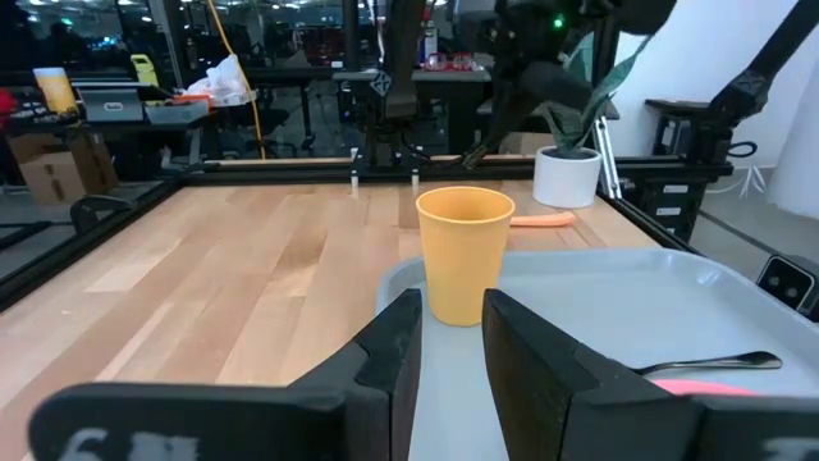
Depth of the spoon at pixel (760,360) from the viewer in meters? Use a full sentence.

The distance from the camera to the spoon at pixel (760,360) comes out to 0.338 m.

Could you tell me the width of the orange-yellow cup at pixel (458,274) in meters? Use a full sentence.

In reality, the orange-yellow cup at pixel (458,274) is 0.068 m wide.

how long is the orange-yellow cup at pixel (458,274) actually, not in the image
In meters, please. Use a full sentence.

The true length of the orange-yellow cup at pixel (458,274), not its pixel size, is 0.128 m.

how far apart the spoon at pixel (760,360) and the orange-yellow cup at pixel (458,274)
In meters, please. Use a full sentence.

Measured in 3D, the distance from the spoon at pixel (760,360) to the orange-yellow cup at pixel (458,274) is 0.258 m.

